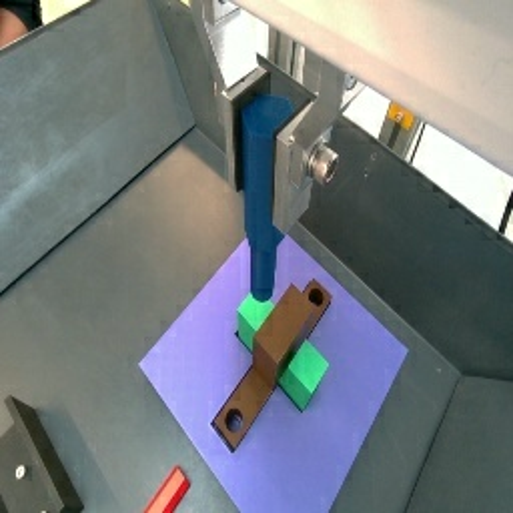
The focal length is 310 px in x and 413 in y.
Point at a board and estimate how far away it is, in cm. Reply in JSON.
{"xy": [211, 363], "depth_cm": 36.8}
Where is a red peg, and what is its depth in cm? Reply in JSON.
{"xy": [167, 491], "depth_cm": 34.3}
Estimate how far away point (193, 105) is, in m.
0.589
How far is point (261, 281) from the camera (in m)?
0.185
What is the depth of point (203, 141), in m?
0.592
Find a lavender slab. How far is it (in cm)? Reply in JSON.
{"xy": [201, 351], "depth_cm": 37.3}
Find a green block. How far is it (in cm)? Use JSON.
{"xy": [303, 373], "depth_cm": 30.9}
